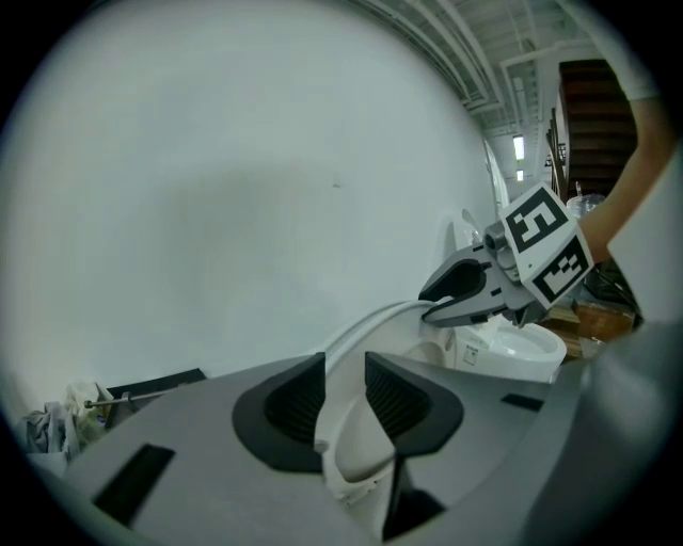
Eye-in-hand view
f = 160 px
* **depth reading for the spot at pixel (384, 197):** 0.47m
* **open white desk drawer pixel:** no open white desk drawer in view
* **depth at the spot at pixel (268, 335):** 0.33m
